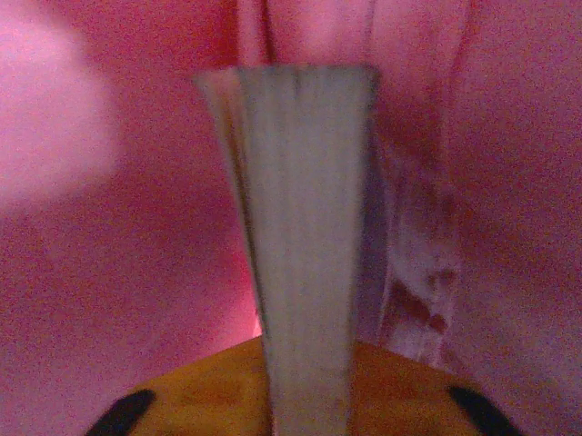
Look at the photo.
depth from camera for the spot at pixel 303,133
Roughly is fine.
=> 6 cm
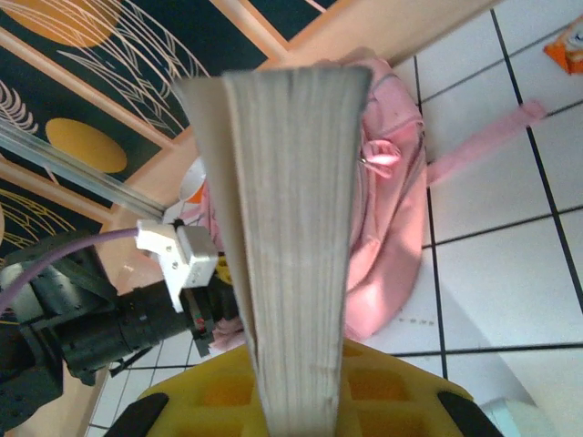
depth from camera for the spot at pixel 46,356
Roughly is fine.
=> 29 cm
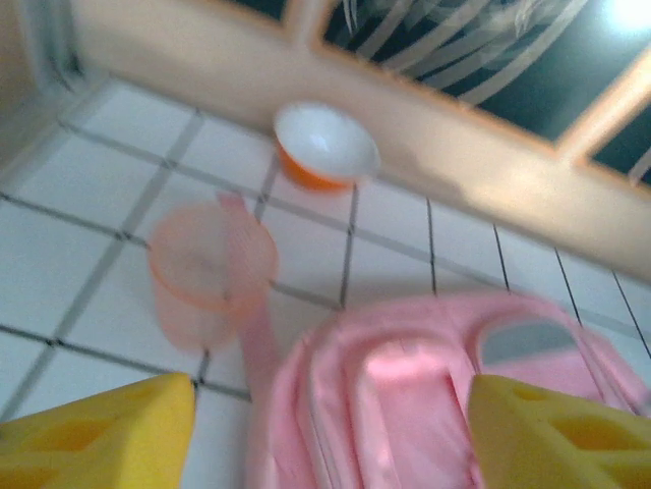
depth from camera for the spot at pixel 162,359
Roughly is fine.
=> 29 cm
